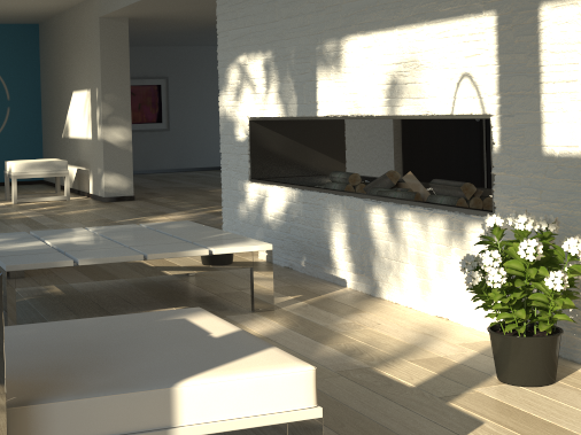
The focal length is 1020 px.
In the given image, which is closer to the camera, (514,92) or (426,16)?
(514,92)

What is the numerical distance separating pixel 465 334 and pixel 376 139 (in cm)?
510

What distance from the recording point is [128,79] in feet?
34.9

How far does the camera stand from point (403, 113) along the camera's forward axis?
15.4 ft

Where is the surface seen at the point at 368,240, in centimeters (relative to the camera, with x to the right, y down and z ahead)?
(38, 11, 509)

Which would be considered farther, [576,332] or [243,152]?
[243,152]

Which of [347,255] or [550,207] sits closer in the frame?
[550,207]

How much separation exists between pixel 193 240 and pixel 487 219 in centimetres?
183

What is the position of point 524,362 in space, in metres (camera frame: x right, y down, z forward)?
(0.75, 0.46, 3.42)

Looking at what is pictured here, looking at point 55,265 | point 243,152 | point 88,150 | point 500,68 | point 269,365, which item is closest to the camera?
point 269,365

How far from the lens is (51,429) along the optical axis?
2.03 m

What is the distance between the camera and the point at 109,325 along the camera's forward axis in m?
2.70

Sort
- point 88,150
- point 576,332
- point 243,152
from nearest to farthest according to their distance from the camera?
point 576,332, point 243,152, point 88,150

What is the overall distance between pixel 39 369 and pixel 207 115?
1370 centimetres

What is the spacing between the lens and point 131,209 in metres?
9.82

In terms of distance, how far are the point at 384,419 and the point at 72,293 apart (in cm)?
261

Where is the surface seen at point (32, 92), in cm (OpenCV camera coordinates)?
(-351, -170, 1358)

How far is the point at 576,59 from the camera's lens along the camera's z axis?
3601 mm

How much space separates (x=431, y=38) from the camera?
14.5 feet

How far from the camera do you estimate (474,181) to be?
9.32 metres

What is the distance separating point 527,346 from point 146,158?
12.5 metres

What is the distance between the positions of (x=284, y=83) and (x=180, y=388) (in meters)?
3.93

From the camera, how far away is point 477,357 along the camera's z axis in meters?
3.84
